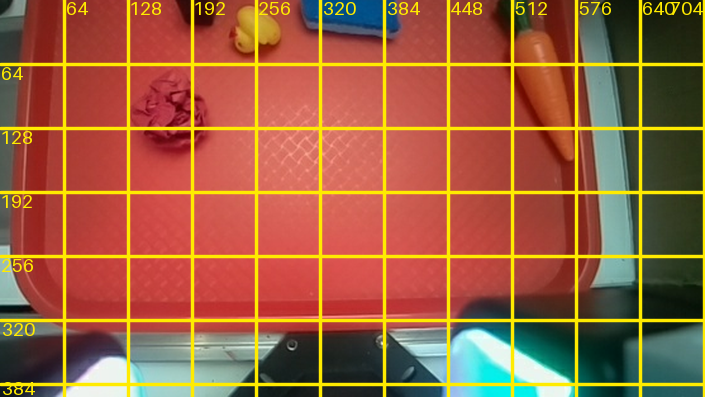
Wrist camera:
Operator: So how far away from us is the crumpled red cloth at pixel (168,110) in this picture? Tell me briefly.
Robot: About 257 mm from the camera.
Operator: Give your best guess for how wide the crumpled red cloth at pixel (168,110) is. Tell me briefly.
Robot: I'd put it at 47 mm.
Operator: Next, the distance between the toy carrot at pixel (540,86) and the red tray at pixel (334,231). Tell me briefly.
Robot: Looks like 181 mm.
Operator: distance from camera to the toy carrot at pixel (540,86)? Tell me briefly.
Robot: Its depth is about 290 mm.
